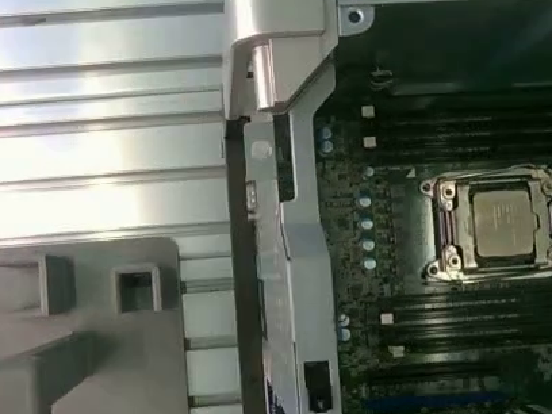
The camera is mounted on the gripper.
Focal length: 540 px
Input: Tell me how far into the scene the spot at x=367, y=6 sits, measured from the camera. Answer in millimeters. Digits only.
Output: 227
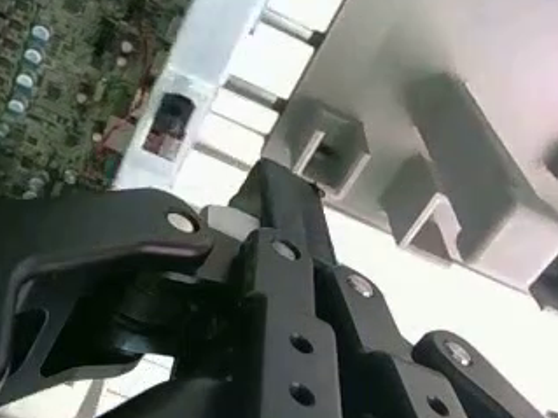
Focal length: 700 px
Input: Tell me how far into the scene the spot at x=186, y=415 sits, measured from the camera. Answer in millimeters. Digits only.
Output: 82
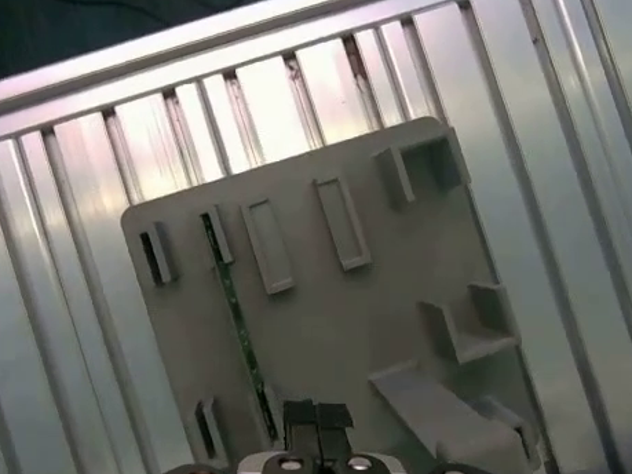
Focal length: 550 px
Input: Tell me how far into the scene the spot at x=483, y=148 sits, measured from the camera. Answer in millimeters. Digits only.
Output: 354
